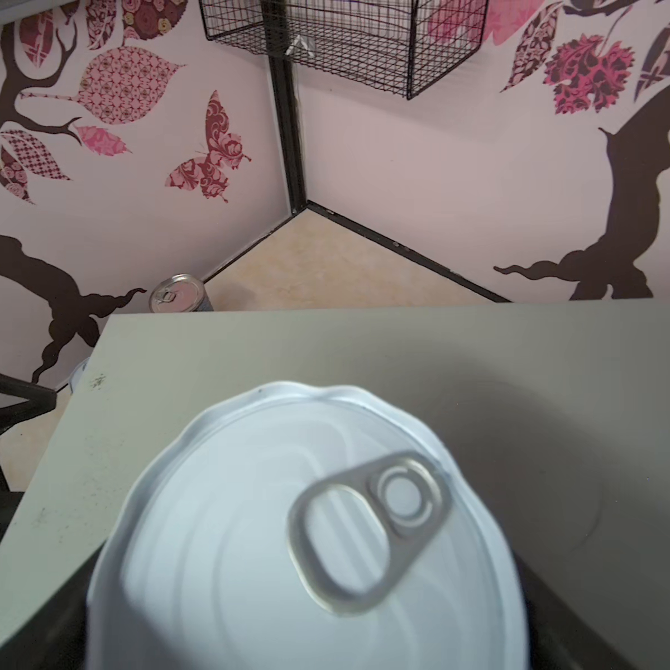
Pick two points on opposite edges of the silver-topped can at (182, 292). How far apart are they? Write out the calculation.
Actual span ≈ 8.7 cm
Opposite edges: (150, 294), (206, 291)
Apparent span = √((206 − 150)² + (294 − 291)²) = 56 px
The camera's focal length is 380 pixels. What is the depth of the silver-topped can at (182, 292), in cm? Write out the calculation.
Depth = focal length × actual span / apparent span = 380 × 8.7 / 56 = 59.0 cm
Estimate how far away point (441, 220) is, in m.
0.669
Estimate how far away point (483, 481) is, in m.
0.133
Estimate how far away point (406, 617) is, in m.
0.063
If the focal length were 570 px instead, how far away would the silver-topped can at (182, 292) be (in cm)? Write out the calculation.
Depth = focal length × actual span / apparent span = 570 × 8.7 / 56 = 88.6 cm
